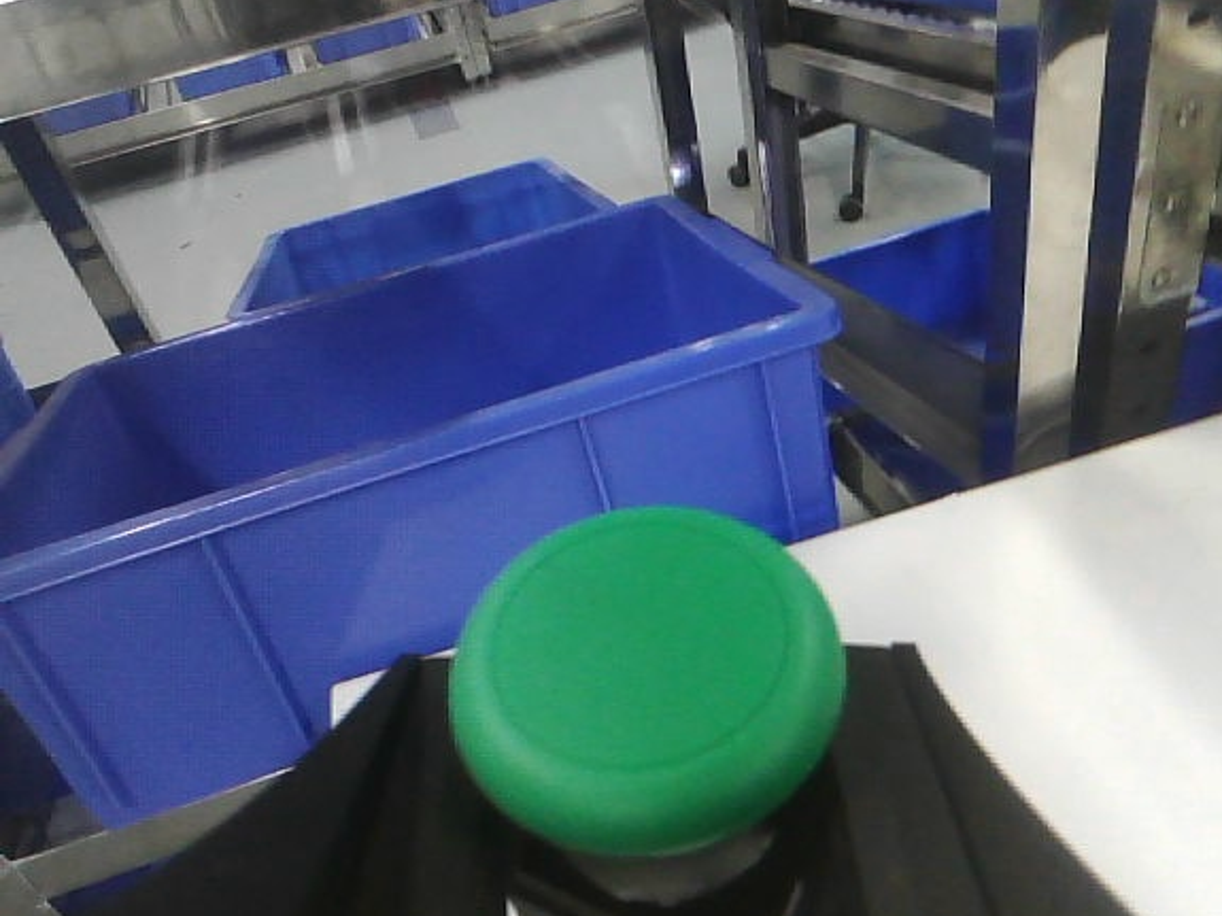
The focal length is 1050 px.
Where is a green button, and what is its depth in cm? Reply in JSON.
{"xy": [649, 681], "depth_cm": 9.6}
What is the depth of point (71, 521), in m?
0.649
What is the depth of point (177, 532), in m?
0.495
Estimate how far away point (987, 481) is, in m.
0.658
